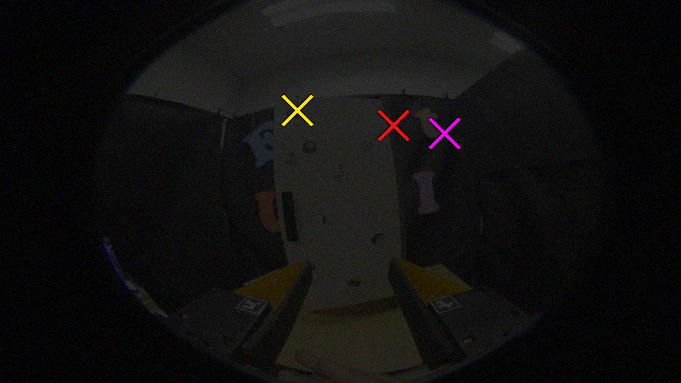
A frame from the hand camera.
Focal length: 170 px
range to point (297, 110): 40.4 centimetres
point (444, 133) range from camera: 98.9 centimetres
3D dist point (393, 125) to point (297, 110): 80.9 centimetres
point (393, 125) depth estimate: 102.3 centimetres
